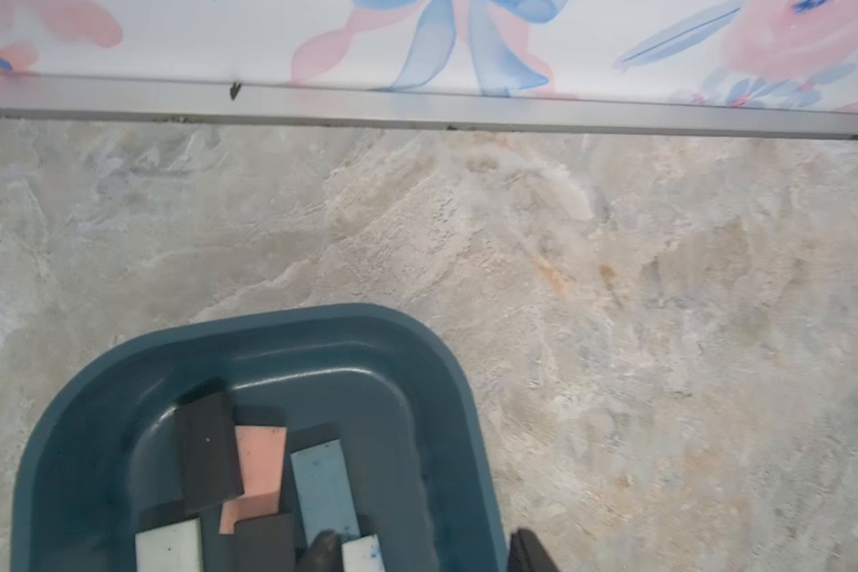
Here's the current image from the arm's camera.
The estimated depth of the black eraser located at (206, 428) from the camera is 0.213 m.
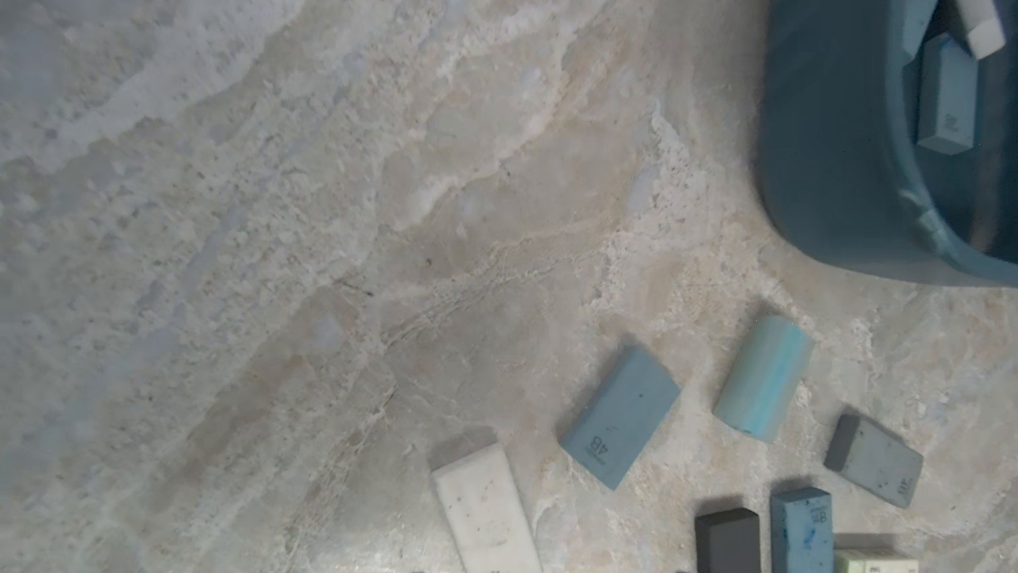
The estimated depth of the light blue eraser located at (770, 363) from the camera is 0.176 m.
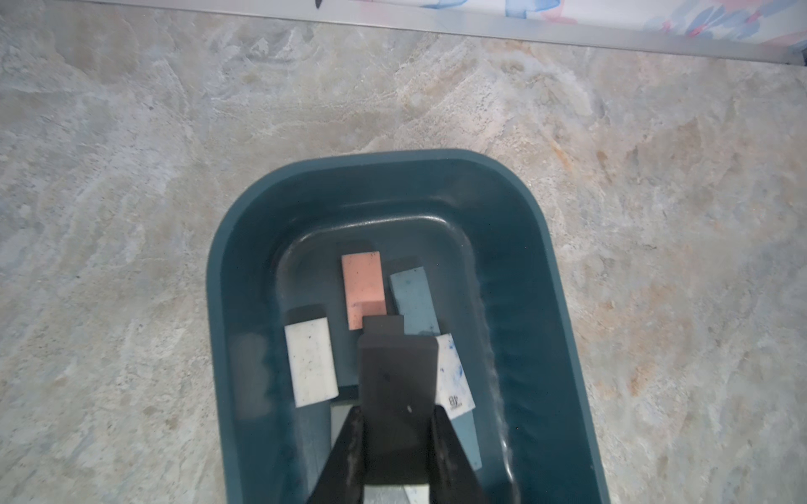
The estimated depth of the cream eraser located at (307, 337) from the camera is 0.167 m.
